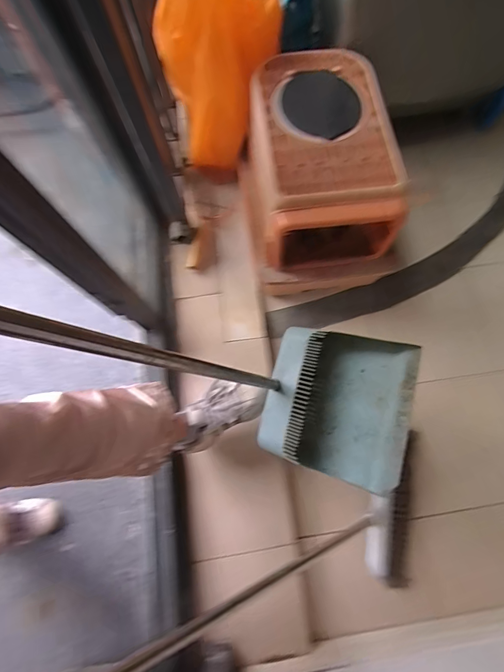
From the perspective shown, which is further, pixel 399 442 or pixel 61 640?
pixel 61 640

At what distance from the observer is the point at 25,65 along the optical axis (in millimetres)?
1186

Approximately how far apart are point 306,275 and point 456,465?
1.889 ft

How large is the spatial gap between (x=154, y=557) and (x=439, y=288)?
0.97 metres

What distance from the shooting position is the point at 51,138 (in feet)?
3.51

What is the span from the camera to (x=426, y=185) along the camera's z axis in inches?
38.18

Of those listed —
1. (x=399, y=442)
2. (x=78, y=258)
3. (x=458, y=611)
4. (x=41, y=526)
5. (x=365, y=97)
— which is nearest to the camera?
(x=78, y=258)

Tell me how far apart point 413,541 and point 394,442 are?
0.39 m

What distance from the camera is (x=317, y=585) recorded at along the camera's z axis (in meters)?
0.81

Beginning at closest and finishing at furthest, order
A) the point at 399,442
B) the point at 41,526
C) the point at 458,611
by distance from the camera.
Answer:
the point at 399,442, the point at 458,611, the point at 41,526

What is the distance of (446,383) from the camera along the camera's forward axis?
902 millimetres

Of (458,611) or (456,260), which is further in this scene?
(456,260)

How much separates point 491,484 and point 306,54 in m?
1.06

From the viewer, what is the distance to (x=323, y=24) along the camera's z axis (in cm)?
77.6

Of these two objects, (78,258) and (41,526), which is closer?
(78,258)

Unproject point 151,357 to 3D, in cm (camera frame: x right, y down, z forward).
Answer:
(-9.7, 1.9, 36.1)

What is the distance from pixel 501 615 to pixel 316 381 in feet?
2.12

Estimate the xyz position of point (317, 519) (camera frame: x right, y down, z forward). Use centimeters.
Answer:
(14.4, 39.0, 80.0)

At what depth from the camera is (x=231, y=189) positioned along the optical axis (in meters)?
0.98

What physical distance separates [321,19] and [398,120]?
0.37 meters

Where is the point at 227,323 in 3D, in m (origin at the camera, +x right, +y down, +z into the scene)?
(-0.058, -0.037, 0.928)

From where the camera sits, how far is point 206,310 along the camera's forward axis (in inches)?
36.91

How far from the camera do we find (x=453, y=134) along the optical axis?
0.99 meters
